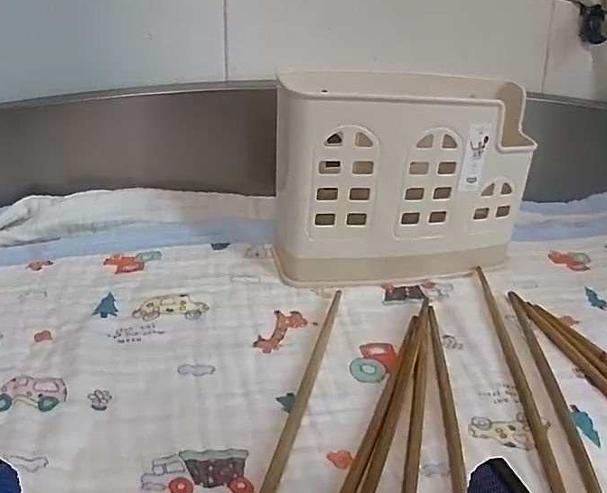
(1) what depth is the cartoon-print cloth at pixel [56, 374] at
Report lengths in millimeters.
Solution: 302 millimeters.
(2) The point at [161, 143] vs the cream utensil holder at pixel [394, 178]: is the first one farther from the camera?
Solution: Yes.
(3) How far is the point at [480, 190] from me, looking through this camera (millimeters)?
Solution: 395 millimeters.
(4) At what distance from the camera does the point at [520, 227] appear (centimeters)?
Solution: 50.4 centimeters.
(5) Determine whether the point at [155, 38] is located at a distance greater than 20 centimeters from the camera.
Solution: Yes.
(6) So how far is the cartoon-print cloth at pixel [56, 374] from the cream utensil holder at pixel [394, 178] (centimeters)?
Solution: 25.0 centimeters.
